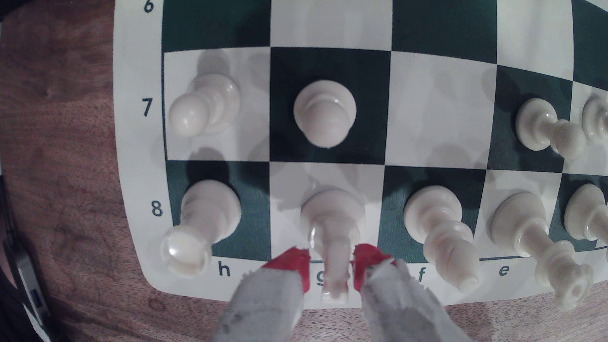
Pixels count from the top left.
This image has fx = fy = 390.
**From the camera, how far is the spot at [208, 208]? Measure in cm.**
Looks like 11.5 cm.

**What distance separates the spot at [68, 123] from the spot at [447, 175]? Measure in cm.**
About 14.2 cm, straight-line.

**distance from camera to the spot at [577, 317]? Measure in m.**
Roughly 0.150 m from the viewpoint.

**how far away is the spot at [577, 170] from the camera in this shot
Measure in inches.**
Looks like 4.8 in.

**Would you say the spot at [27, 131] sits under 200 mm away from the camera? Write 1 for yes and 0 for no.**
1

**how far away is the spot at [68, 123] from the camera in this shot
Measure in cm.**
Maybe 12.0 cm.

